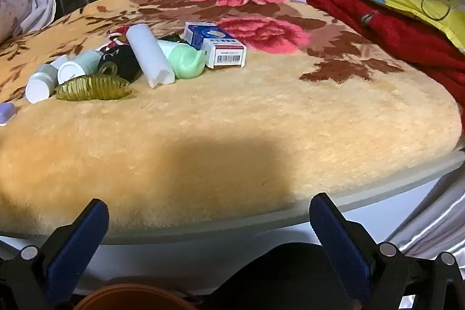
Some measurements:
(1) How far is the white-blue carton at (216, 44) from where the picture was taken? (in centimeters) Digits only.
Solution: 30.9
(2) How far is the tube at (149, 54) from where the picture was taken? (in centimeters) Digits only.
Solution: 27.1
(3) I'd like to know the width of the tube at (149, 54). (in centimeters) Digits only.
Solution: 3.1
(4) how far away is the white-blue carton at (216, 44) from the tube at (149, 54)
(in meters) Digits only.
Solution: 0.090
